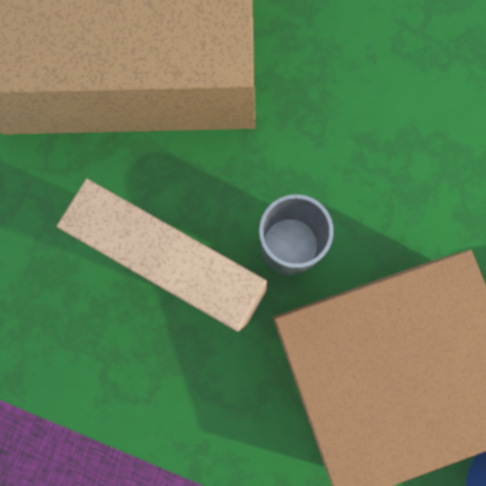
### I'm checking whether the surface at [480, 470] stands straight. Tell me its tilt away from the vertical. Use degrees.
0 degrees

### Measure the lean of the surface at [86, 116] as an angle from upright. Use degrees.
0 degrees

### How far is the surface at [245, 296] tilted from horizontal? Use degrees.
0 degrees

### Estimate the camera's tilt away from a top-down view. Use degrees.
8 degrees

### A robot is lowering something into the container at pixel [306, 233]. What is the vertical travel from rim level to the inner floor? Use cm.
7.9 centimetres

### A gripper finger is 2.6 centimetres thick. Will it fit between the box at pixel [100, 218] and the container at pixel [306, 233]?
nope

